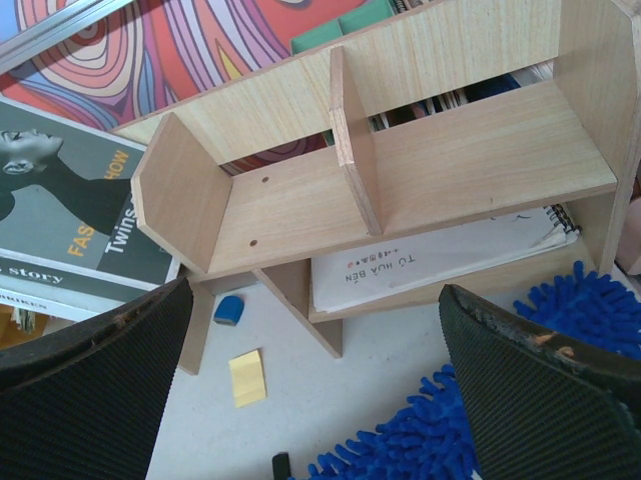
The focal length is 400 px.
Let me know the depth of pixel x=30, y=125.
Roughly 0.395 m.

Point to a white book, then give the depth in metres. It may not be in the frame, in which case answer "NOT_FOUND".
x=441, y=264, 0.437 m

